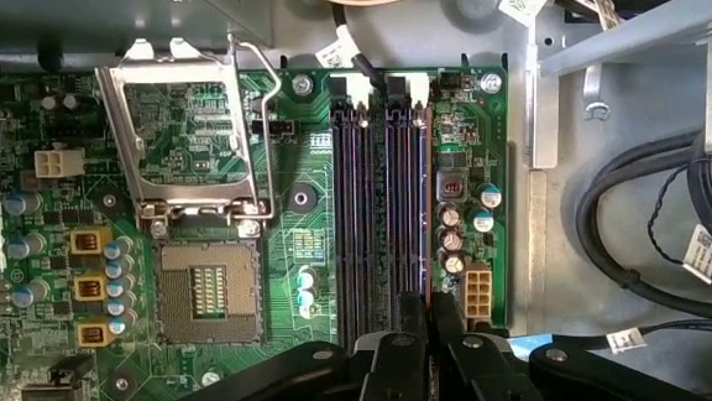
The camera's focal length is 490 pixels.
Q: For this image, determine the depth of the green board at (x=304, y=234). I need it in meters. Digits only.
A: 0.19
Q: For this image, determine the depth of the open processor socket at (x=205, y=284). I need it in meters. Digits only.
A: 0.19
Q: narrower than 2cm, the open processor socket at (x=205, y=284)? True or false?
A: false
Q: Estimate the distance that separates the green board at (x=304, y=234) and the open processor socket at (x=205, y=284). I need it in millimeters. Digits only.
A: 44
